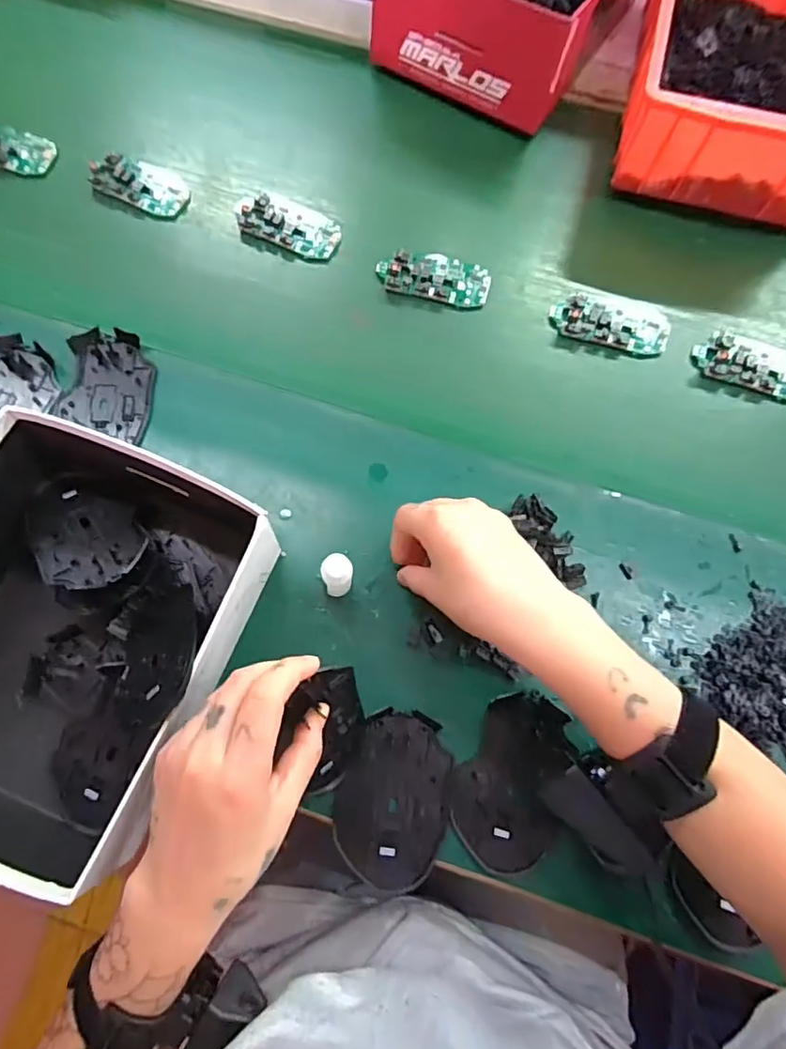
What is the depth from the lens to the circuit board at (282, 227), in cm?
51.3
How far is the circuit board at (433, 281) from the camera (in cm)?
49.9
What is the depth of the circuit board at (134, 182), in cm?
52.4
